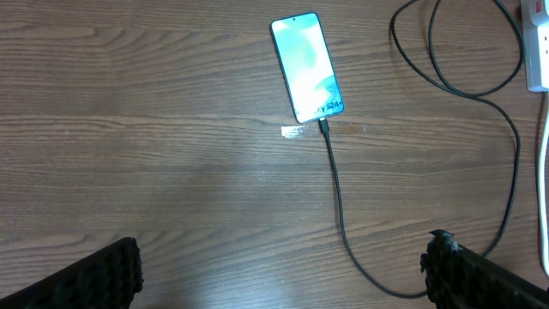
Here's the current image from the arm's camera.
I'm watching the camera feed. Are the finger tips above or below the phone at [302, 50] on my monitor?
Below.
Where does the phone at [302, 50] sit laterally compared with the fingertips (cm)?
4.0 centimetres to the right.
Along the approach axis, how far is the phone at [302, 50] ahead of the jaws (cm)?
~36.9 centimetres.
